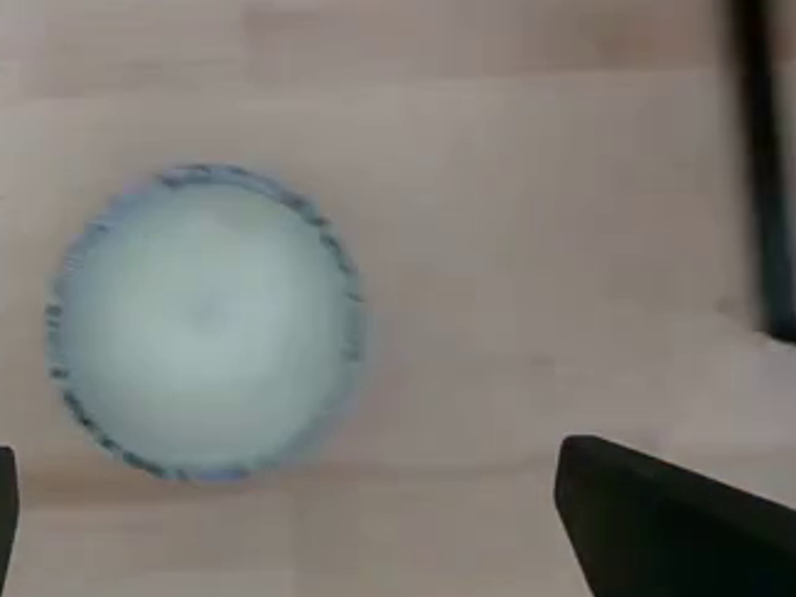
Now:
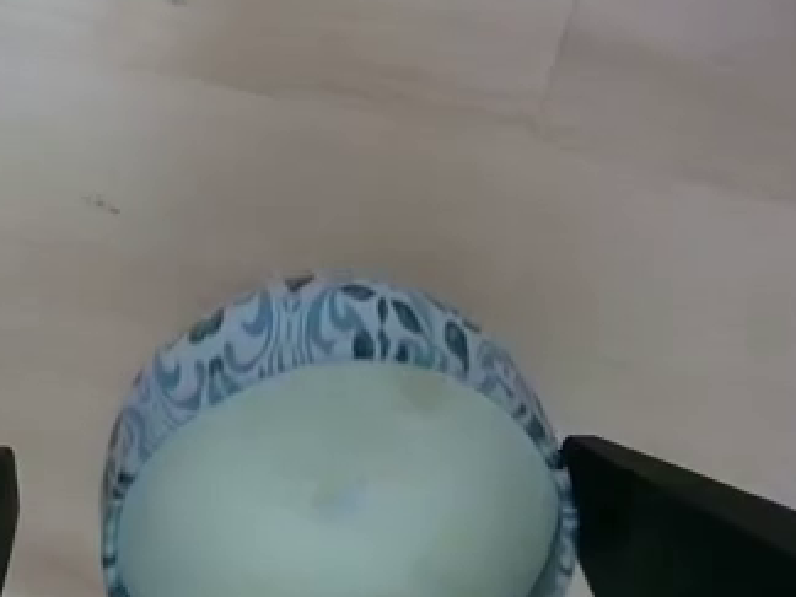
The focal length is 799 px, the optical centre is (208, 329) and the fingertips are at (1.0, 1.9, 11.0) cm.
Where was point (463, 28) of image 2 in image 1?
[180, 26]
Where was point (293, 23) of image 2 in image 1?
[78, 49]
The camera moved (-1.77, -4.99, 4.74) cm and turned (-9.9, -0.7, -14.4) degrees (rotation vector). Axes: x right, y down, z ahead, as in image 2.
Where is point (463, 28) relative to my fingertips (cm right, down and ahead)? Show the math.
In image 1: (180, 26)
Lens distortion: small
Without the rotation = (180, 26) rotated by (9.9, 0.7, 14.4) degrees = (289, -139)
Shift in x = 289 - 463 = -174 px
Pixels from centre = 289 - 208 = 81 px
Depth = (focal length * move right - pixels from centre * move ahead) / shift = (799 * (-1.77) - 81 * 4.74) / (-174) = (-1414.23 - 383.94) / (-174) = -1798.17 / (-174) = 10.3 cm
Right of the camera = (x - centre x) * depth / focal length = (463 - 208) * 10.3 / 799 = 3.3 cm
Down from the camera = (y - centre y) * depth / focal length = (28 - 329) * 10.3 / 799 = -3.9 cm
From the fingertips = (right, down, depth) - fingertips = (3.3, -3.9, 10.3) - (1.0, 1.9, 11.0) = (2.3, -5.8, -0.7) cm
Between the fingers? no
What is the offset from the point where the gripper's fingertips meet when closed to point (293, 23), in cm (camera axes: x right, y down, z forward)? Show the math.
In image 1: (78, 49)
Lens distortion: small
Without the rotation = (78, 49) rotated by (9.9, 0.7, 14.4) degrees = (175, -141)
Shift in y = -141 - 23 = -164 px
Pixels from centre = -141 - 329 = -470 px
Depth = (focal length * move down - pixels from centre * move ahead) / shift = (799 * (-4.99) - (-470) * 4.74) / (-164) = (-3987.01 - (-2227.8)) / (-164) = -1759.21 / (-164) = 10.7 cm
Right of the camera = (x - centre x) * depth / focal length = (293 - 208) * 10.7 / 799 = 1.1 cm
Down from the camera = (y - centre y) * depth / focal length = (23 - 329) * 10.7 / 799 = -4.1 cm
From the fingertips = (right, down, depth) - fingertips = (1.1, -4.1, 10.7) - (1.0, 1.9, 11.0) = (0.1, -6.0, -0.3) cm
Between the fingers? no
